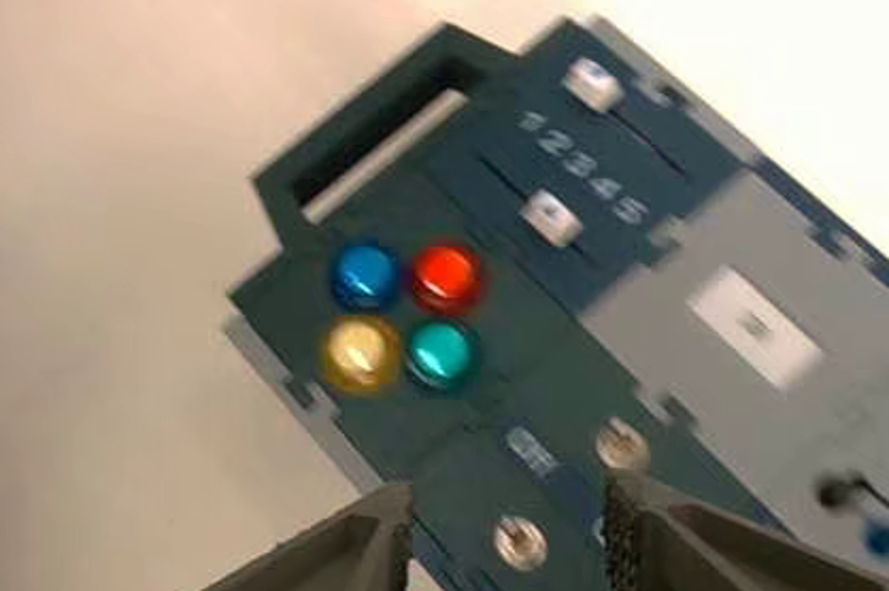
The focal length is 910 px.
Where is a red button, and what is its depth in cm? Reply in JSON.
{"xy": [447, 268], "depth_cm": 36.3}
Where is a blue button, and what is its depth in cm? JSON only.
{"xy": [366, 268], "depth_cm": 36.6}
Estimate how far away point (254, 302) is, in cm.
37.7
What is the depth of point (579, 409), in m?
0.350
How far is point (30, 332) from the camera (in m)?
0.483
